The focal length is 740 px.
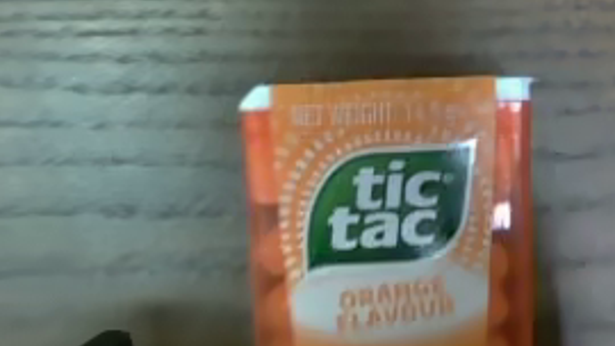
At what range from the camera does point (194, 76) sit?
10.8 centimetres

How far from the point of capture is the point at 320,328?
7.9 cm

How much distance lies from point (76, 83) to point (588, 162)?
3.03 inches

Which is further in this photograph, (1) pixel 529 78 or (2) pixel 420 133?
(1) pixel 529 78

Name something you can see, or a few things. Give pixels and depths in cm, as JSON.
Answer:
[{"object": "orange candy box", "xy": [386, 306], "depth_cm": 7.9}]

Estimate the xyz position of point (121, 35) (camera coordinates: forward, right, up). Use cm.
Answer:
(10.7, -2.6, 2.0)

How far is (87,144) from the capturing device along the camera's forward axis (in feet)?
0.356

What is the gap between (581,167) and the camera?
0.111m

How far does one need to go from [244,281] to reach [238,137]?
0.021 metres

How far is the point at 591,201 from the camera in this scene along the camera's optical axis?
11.1 centimetres

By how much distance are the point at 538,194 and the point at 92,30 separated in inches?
2.77

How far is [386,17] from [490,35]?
0.053 feet

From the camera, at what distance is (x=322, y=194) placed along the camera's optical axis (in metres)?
0.078

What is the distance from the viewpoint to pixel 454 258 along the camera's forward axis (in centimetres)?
7.9

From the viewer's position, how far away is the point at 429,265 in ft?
0.257

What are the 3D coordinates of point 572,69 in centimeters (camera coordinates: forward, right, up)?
(10.9, 4.1, 1.6)

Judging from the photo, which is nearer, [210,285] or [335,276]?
[335,276]
